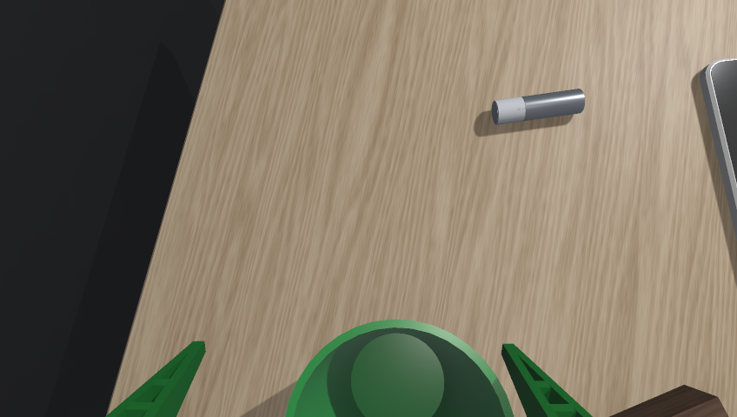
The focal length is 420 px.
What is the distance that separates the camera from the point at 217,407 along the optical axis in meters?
0.240

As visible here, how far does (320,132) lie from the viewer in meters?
0.264

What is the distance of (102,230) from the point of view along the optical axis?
1.742 feet

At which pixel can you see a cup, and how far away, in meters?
[398,376], 0.233 meters

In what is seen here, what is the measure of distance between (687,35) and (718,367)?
0.638 feet

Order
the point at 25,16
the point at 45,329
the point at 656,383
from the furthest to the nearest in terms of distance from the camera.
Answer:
the point at 45,329
the point at 25,16
the point at 656,383

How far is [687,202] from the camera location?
0.243m

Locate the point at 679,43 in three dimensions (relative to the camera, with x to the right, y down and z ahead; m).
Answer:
(0.190, -0.101, 0.259)

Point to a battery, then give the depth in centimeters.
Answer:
[538, 106], 24.3 centimeters

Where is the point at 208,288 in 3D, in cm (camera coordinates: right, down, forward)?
(-9.6, 4.8, 25.2)

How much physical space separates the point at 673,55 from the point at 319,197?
0.233 metres

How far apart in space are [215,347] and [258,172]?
10.7 cm

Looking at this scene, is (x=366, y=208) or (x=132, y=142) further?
(x=132, y=142)

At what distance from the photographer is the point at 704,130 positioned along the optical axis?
9.81 inches

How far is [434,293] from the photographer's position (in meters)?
0.243

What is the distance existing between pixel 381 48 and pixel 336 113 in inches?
2.03

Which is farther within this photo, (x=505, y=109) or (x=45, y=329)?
(x=45, y=329)

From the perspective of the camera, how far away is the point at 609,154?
0.250 m

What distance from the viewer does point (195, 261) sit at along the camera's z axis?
0.255 m
